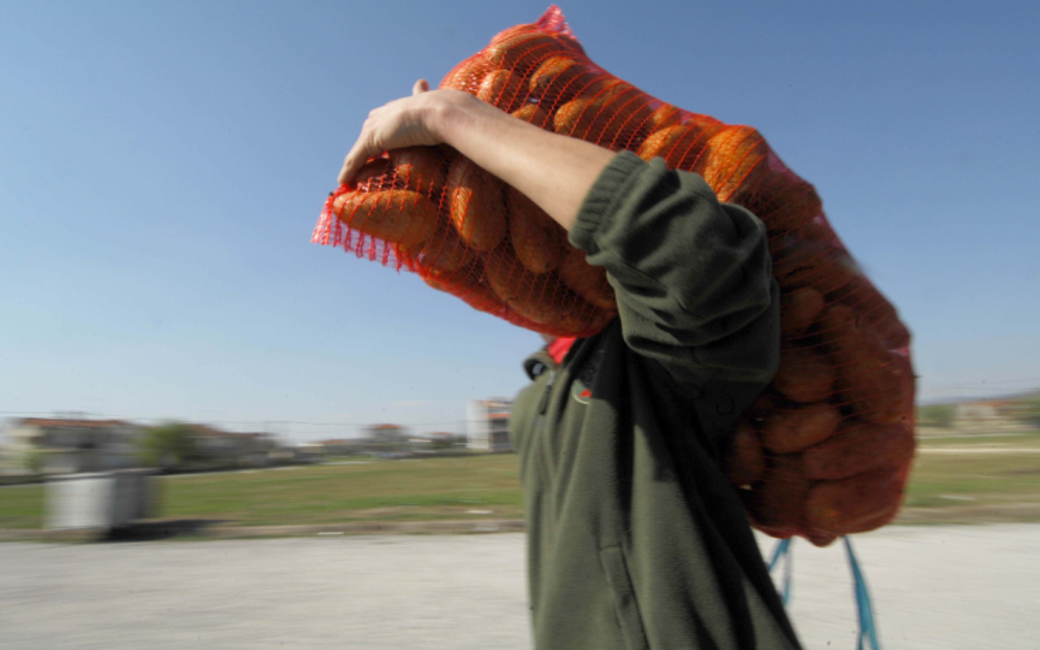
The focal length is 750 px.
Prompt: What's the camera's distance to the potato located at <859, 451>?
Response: 87.0 centimeters

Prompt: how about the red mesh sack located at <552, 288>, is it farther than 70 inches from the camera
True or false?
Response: false

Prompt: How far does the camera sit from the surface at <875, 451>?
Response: 88.1 centimeters

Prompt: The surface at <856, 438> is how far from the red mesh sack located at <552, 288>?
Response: 39.5 centimeters

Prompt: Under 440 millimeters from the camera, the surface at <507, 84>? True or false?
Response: false

